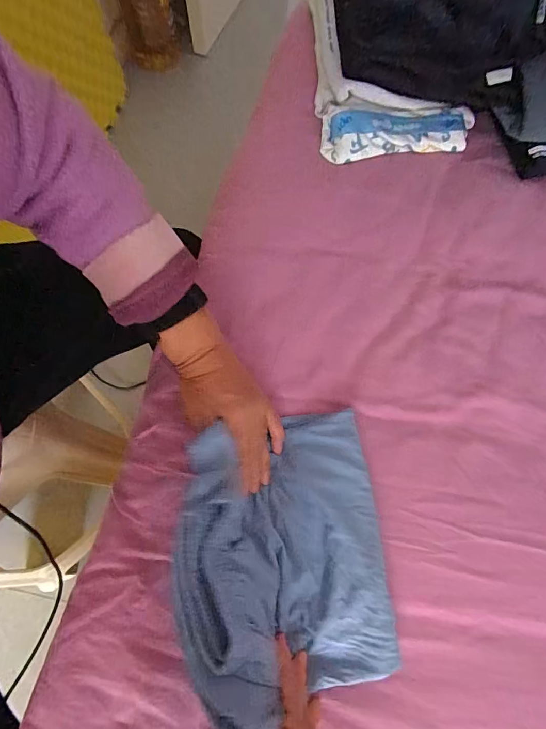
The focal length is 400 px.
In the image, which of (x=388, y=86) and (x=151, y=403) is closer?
(x=151, y=403)

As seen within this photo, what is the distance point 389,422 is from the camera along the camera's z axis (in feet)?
1.450

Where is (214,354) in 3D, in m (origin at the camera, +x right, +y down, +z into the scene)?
(-0.055, -0.009, 0.377)

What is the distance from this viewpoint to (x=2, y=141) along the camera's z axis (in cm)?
25.2

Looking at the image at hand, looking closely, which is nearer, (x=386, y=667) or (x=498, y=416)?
(x=386, y=667)

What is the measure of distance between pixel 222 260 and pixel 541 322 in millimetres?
400

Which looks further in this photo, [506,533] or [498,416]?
[498,416]

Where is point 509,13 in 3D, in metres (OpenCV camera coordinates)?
(0.268, -0.396, 0.474)

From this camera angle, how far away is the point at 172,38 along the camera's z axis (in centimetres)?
139.0

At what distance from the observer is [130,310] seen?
1.146 feet

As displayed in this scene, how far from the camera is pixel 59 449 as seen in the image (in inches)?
21.03

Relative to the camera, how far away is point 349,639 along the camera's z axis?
1.176 ft

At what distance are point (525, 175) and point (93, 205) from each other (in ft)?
1.808

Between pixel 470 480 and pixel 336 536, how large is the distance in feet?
0.523

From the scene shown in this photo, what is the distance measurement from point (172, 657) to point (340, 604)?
0.157 m

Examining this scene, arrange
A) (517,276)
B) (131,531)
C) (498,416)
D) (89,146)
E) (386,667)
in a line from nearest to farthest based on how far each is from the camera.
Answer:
1. (89,146)
2. (386,667)
3. (131,531)
4. (498,416)
5. (517,276)

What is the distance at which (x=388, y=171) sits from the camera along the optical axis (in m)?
0.551

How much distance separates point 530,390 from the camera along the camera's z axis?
0.467 metres

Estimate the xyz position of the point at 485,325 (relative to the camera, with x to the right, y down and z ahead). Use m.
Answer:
(0.259, -0.046, 0.490)

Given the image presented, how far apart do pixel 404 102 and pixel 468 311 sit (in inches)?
11.82

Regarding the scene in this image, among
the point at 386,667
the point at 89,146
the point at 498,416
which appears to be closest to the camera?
the point at 89,146

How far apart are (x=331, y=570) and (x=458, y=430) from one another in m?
0.206

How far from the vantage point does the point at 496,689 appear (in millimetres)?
360
